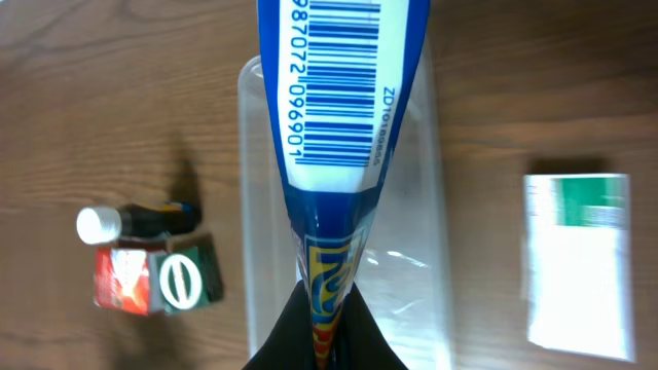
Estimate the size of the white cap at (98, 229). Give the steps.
Real size: about 3.1 cm
Endpoints: (98, 207), (98, 243)
Size in the image = 243 - 207 = 36 px
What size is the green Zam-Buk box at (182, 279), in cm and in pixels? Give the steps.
Real size: about 6.5 cm
Endpoints: (160, 285), (218, 272)
Size in the image = sqrt((218 - 160)^2 + (285 - 272)^2) = 59 px
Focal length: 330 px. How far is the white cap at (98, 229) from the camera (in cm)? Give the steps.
Depth = focal length * real size / size in the image = 330 * 3.1 / 36 = 28.4 cm
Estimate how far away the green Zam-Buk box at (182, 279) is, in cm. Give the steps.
Depth = focal length * real size / size in the image = 330 * 6.5 / 59 = 36.4 cm
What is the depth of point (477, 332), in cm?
26.8
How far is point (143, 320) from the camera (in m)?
0.405
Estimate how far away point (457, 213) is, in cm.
27.6
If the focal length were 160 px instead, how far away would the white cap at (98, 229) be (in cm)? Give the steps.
Depth = focal length * real size / size in the image = 160 * 3.1 / 36 = 13.8 cm
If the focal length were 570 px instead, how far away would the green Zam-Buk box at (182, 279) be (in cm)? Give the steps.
Depth = focal length * real size / size in the image = 570 * 6.5 / 59 = 62.8 cm
